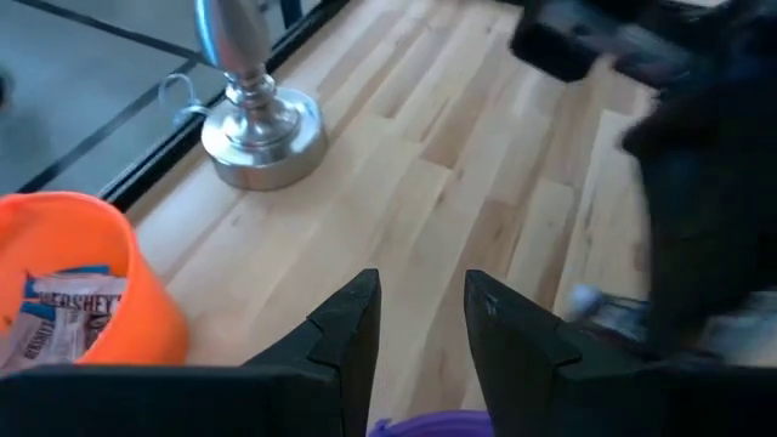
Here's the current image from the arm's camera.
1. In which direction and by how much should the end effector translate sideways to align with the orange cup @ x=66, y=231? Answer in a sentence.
The sideways correction needed to align the end effector with the orange cup @ x=66, y=231 is 24.1 cm to the left.
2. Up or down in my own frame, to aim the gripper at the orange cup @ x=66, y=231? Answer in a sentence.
In the end effector's frame, pointing straight at the orange cup @ x=66, y=231 requires the gripper to move down.
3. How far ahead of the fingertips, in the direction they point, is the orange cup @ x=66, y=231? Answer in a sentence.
Depth-wise, along the approach, the orange cup @ x=66, y=231 lies in front of the fingers by 15.9 cm.
